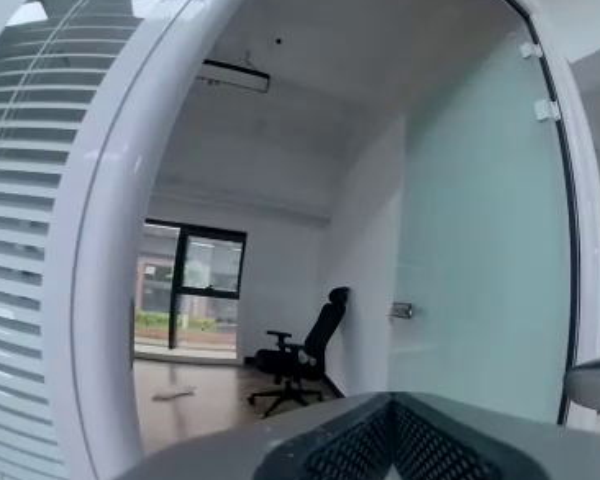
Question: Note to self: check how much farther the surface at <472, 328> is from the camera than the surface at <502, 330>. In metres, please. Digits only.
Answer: 0.13

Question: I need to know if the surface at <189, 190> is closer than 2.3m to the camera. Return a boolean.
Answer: False

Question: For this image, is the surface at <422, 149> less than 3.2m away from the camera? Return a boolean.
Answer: True

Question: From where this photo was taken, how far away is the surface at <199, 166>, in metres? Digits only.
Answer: 3.40

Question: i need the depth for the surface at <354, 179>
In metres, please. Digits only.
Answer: 2.59

